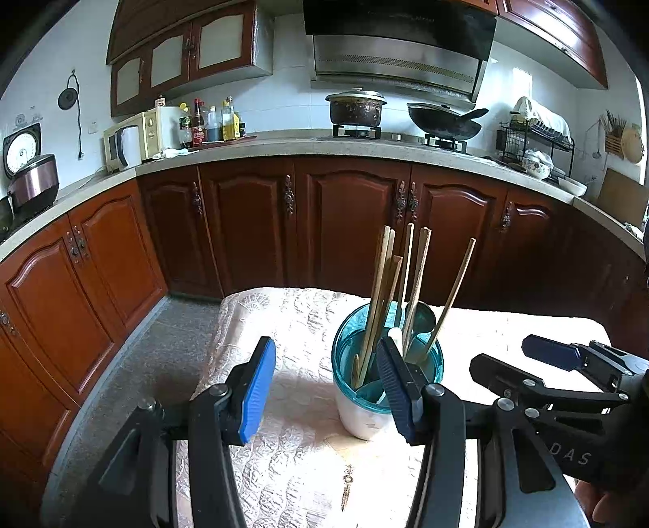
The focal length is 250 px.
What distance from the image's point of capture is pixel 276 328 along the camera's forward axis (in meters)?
0.392

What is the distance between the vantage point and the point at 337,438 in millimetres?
271

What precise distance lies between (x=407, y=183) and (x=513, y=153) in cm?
87.1

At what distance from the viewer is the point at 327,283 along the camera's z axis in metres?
1.070

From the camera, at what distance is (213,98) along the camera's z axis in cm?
111.5

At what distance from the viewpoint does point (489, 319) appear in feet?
1.222

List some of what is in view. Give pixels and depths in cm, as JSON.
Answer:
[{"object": "dark metal spoon", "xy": [422, 317], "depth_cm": 25.5}, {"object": "microwave", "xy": [134, 138], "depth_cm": 83.3}, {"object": "wok", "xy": [444, 120], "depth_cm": 75.0}, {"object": "pot", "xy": [355, 108], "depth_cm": 79.5}, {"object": "floor", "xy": [162, 358], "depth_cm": 96.1}]

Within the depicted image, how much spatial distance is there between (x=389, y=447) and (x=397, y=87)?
1465 millimetres

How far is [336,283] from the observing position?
1066mm

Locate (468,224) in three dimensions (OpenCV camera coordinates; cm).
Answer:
(54.8, -20.8, 81.9)

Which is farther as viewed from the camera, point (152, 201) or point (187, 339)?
point (187, 339)

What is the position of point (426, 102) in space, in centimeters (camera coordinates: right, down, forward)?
(54.8, -94.9, 101.1)

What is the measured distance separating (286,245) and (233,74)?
989mm

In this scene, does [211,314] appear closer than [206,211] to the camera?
No

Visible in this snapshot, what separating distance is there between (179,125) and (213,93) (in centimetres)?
35.5

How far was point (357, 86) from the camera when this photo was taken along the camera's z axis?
40.45 inches

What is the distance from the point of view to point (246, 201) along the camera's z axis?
904 mm

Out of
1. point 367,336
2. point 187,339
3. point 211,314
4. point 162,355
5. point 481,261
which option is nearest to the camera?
point 367,336
